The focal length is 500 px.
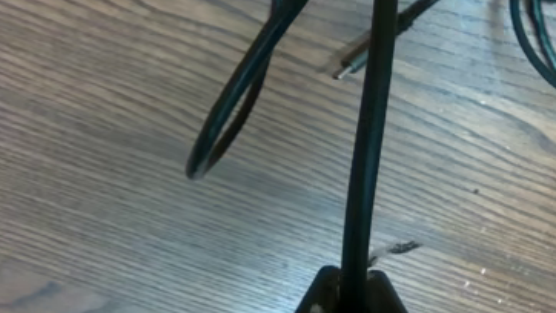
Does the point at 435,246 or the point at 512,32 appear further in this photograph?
the point at 435,246

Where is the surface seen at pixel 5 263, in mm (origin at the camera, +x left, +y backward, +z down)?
(134, -278, 52)

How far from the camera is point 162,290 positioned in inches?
10.68

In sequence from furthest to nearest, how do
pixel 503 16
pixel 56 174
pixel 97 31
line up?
pixel 56 174 > pixel 97 31 > pixel 503 16

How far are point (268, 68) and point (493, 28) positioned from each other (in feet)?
0.34

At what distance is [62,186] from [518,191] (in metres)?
0.22

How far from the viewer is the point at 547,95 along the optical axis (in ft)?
0.71

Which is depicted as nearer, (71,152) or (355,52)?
(355,52)

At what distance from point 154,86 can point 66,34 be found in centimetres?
4.5

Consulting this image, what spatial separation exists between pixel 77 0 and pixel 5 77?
0.05m

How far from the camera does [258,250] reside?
25.8cm

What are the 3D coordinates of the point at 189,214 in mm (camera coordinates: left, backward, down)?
(42, -257, 28)

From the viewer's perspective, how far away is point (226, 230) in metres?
0.26

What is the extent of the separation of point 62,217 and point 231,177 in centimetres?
8.6

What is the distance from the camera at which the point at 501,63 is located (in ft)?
0.70

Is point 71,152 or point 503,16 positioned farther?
point 71,152

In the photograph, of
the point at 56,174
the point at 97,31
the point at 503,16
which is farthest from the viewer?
the point at 56,174

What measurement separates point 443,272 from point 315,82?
0.12 meters

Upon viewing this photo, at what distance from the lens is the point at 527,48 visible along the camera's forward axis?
20.8 centimetres

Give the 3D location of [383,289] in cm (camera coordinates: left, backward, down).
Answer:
(-1.7, -8.1, 2.2)

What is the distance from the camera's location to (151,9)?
23.0 cm

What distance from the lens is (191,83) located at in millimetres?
238

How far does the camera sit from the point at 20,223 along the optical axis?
0.885 ft
